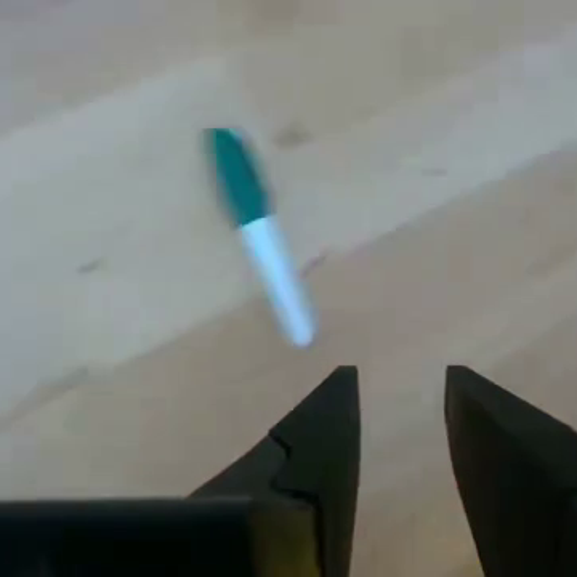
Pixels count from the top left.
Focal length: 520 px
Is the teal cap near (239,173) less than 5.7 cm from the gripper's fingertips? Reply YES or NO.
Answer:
NO
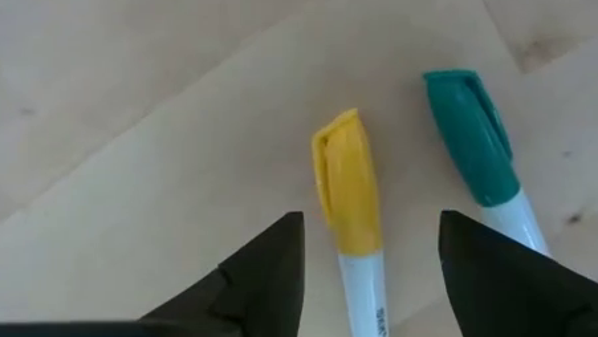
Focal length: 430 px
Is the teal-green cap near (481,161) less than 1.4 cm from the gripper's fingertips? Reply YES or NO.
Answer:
NO
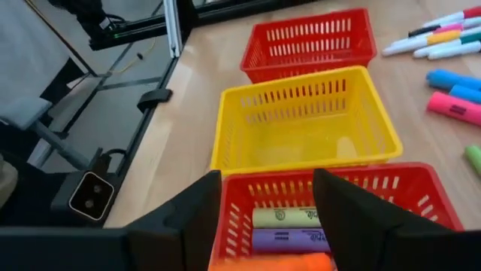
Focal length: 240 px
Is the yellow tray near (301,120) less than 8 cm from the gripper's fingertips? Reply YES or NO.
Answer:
NO
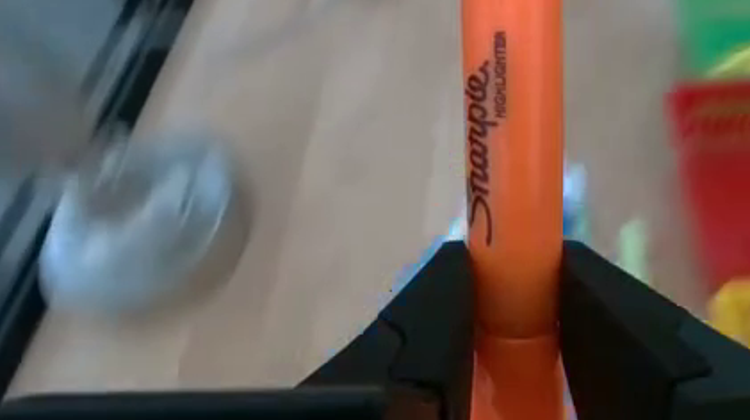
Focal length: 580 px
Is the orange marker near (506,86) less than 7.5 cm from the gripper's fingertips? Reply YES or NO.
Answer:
YES
